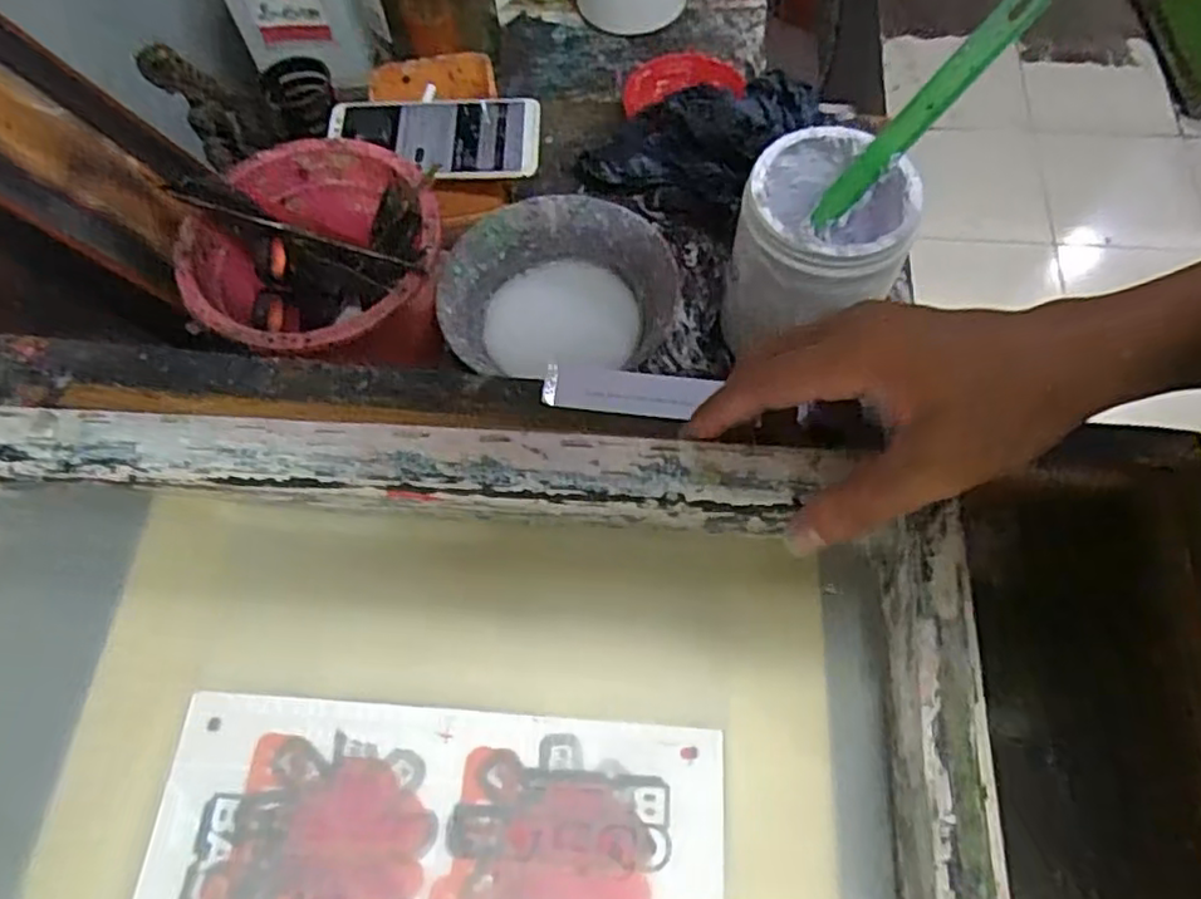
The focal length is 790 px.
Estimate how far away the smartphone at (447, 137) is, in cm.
58.9
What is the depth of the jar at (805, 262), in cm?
50.9
